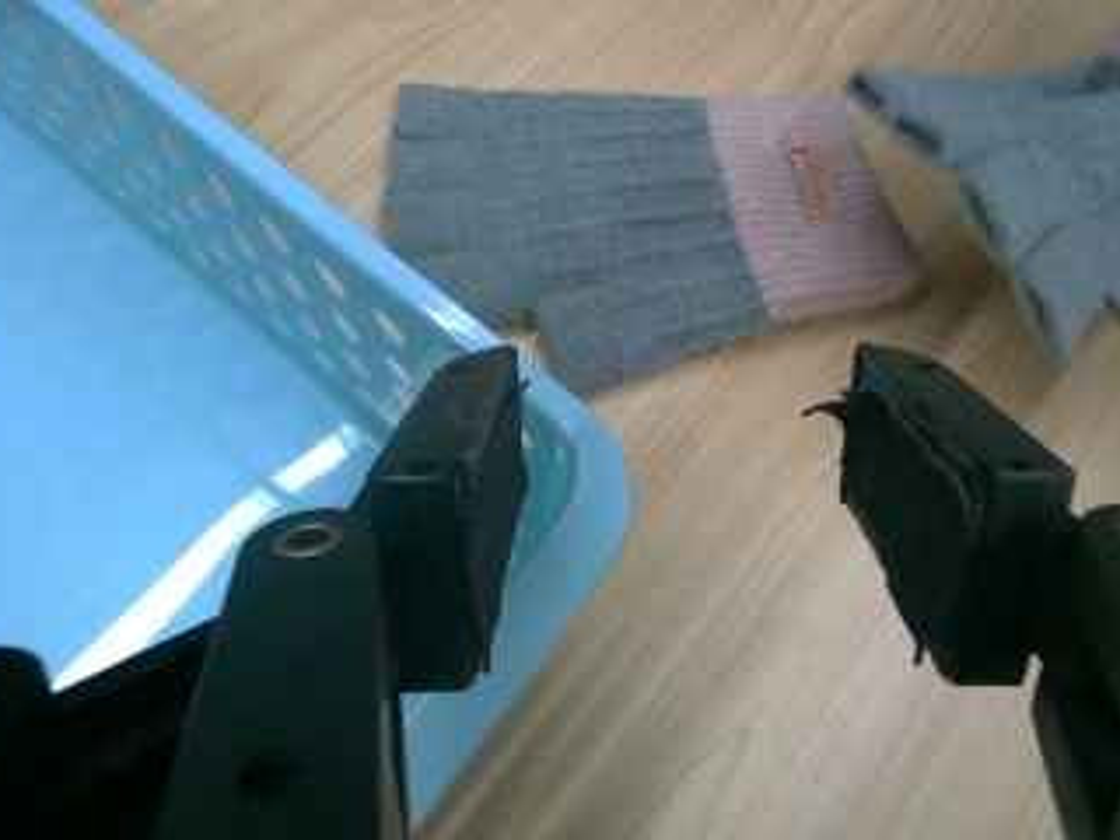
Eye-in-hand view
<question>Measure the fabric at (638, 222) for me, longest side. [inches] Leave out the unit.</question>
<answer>6.2</answer>
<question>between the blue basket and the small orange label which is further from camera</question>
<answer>small orange label</answer>
